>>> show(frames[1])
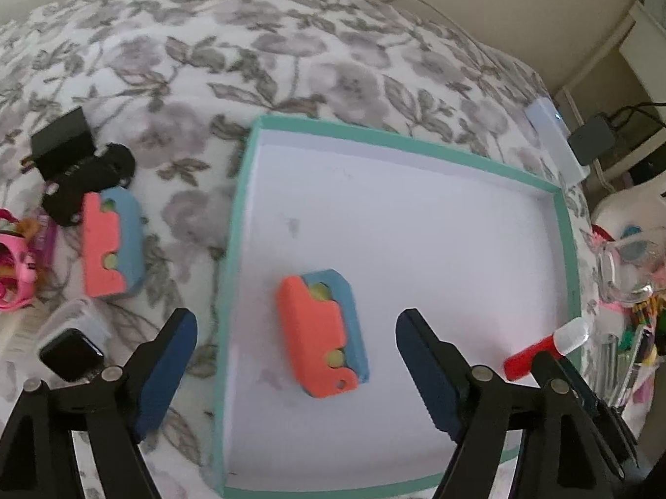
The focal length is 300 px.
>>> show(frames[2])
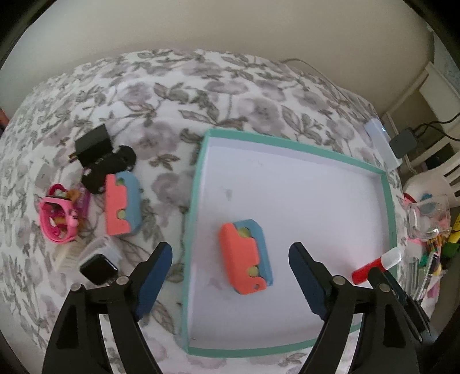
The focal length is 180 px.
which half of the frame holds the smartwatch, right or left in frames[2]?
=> left
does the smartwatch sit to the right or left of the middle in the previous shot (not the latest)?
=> left
